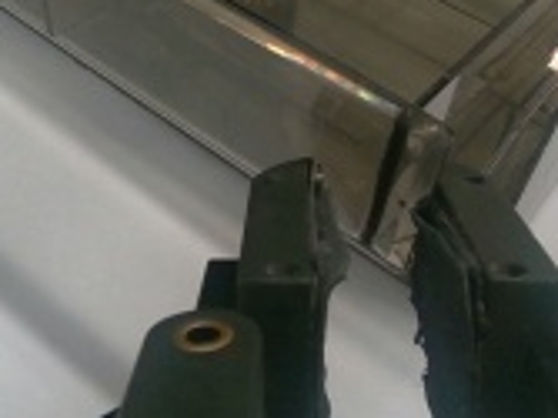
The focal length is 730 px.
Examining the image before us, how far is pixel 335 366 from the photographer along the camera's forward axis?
0.179 metres

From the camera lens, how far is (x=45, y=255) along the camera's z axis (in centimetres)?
19.4

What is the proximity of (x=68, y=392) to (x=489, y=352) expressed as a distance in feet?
0.399

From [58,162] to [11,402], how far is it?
73 millimetres

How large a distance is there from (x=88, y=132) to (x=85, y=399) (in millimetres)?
85

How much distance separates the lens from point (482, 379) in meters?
0.078

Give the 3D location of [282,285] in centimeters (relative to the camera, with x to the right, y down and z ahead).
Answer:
(0.0, 0.8, 7.5)

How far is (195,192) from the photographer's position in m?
0.209

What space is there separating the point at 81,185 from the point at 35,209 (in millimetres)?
14

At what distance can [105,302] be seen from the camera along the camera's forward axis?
187 mm

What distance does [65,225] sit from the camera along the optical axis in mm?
200

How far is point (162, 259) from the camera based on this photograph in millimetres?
195

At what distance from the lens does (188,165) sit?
21.5 cm

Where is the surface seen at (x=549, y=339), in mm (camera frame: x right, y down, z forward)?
(27, 13, 73)

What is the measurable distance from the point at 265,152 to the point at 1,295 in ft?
0.362

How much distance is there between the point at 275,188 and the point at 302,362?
24mm

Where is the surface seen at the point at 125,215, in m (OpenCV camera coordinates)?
(-0.042, 0.002, 0.203)

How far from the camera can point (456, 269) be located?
0.081 meters
